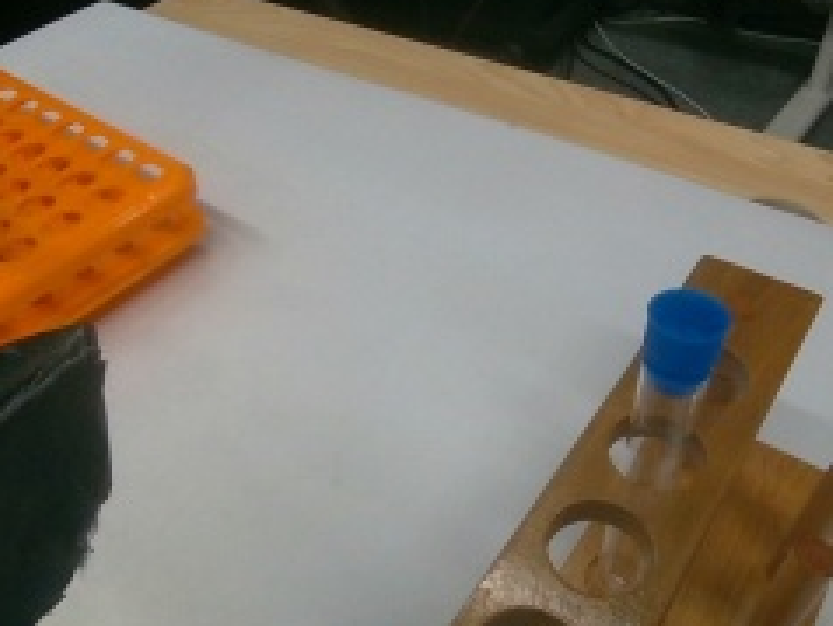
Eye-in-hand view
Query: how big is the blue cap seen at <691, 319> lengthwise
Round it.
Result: 2 cm
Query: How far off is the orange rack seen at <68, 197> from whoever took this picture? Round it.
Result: 34 cm
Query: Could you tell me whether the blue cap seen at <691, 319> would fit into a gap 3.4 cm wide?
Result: yes
